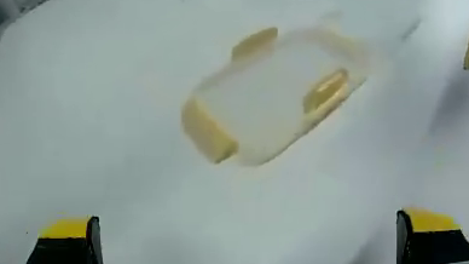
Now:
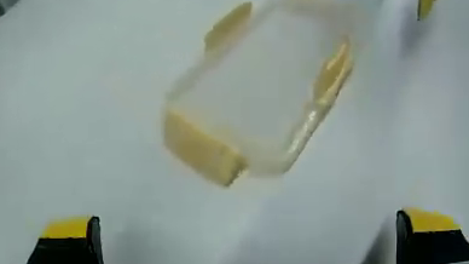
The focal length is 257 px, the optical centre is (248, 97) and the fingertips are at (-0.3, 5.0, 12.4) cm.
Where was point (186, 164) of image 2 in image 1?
[193, 142]
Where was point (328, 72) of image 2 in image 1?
[318, 94]
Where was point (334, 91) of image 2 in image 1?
[323, 111]
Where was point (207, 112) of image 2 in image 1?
[221, 107]
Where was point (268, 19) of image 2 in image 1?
[291, 44]
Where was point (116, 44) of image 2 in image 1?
[164, 40]
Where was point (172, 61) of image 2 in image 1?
[205, 63]
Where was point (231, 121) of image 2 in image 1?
[236, 118]
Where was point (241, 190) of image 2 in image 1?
[227, 169]
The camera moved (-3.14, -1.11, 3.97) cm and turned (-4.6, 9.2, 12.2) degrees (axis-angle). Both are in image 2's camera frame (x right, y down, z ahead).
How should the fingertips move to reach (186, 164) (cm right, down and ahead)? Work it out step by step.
Match in image 1: (193, 142)
Lens distortion: small
Without the rotation = (193, 142) rotated by (4.6, -9.2, -12.2) degrees = (158, 138)
Parallax in x = 158 − 186 = -28 px
Pixels from centre = 158 − 248 = -90 px
Depth = (focal length × move right − pixels from centre × move ahead) / parallax = (257 × (-3.14) − (-90) × 3.97) / (-28) = (-806.98 − (-357.3)) / (-28) = -449.68 / (-28) = 16.1 cm
Right of the camera ≈ -4.1 cm
Down from the camera ≈ 4.3 cm
From the fingertips = (right, down, depth) − fingertips = (-4.1, 4.3, 16.1) − (-0.3, 5.0, 12.4) = (-3.8, -0.7, 3.7) cm
Between the fingers? no
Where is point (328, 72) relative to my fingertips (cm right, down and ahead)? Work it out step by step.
Match in image 1: (318, 94)
Lens distortion: small
Without the rotation = (318, 94) rotated by (4.6, -9.2, -12.2) degrees = (271, 64)
Parallax in x = 271 − 328 = -57 px
Pixels from centre = 271 − 248 = 23 px
Depth = (focal length × move right − pixels from centre × move ahead) / parallax = (257 × (-3.14) − 23 × 3.97) / (-57) = (-806.98 − 91.31) / (-57) = -898.29 / (-57) = 15.8 cm
Right of the camera ≈ 5.1 cm
Down from the camera ≈ -1.7 cm
From the fingertips = (right, down, depth) − fingertips = (5.1, -1.7, 15.8) − (-0.3, 5.0, 12.4) = (5.4, -6.7, 3.4) cm
Between the fingers? no
